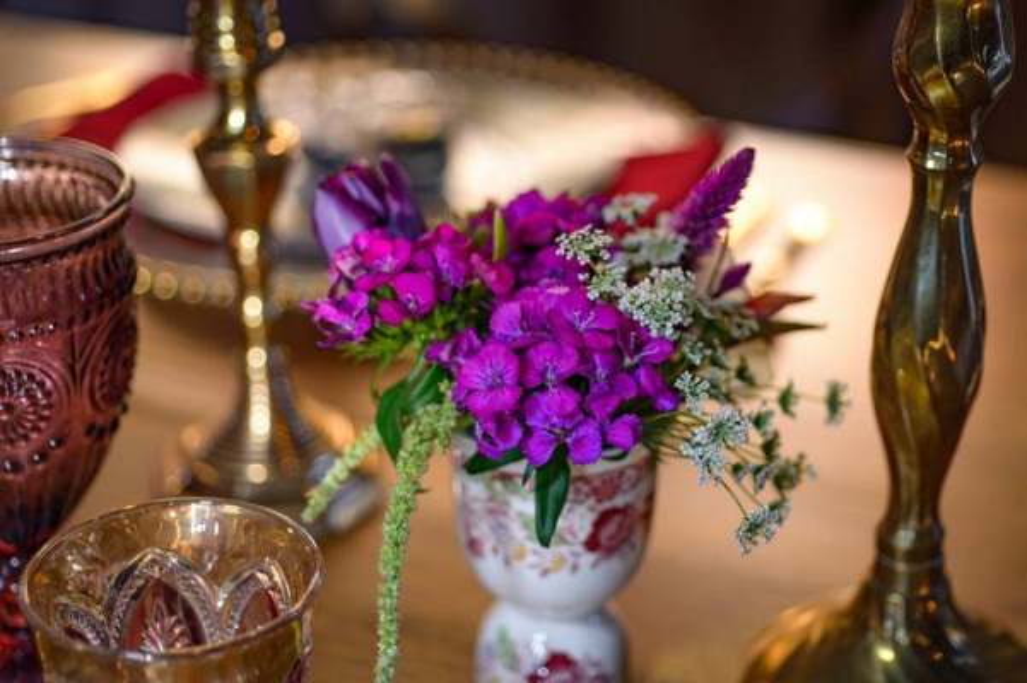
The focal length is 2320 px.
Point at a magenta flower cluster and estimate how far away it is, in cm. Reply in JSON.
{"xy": [556, 376], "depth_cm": 82.4}
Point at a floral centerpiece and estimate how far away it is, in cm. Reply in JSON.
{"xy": [554, 344], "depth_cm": 82.5}
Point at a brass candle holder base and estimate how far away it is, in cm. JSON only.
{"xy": [270, 455], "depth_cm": 107.2}
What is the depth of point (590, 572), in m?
0.91
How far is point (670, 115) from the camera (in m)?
1.41
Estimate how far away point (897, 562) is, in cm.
91.1
